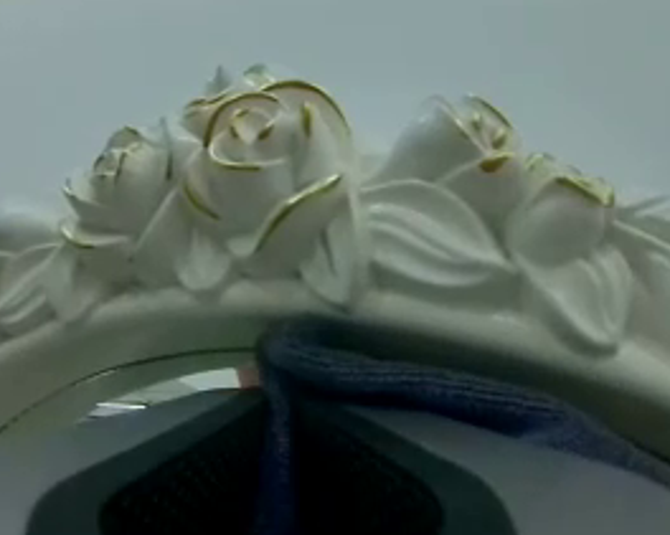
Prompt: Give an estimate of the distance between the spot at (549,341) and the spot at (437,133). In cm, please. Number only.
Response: 5.5

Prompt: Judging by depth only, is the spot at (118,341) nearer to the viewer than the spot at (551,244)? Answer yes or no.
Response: No.

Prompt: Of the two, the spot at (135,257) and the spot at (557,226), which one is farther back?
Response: spot at (135,257)

